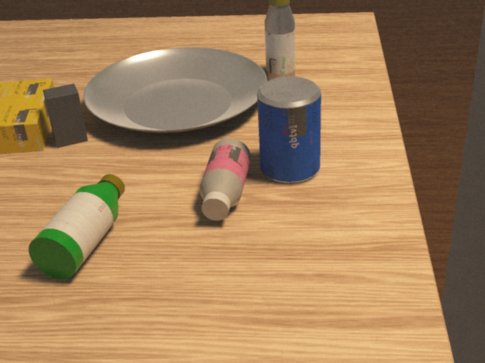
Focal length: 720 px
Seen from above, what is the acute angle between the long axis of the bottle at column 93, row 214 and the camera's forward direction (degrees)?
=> 20
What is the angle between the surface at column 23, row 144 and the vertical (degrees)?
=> 0
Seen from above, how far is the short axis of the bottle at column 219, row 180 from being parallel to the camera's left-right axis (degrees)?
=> 10
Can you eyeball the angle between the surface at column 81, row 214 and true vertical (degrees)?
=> 64
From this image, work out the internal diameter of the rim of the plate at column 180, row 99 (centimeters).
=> 26
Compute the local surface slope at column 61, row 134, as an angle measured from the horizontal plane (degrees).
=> 90
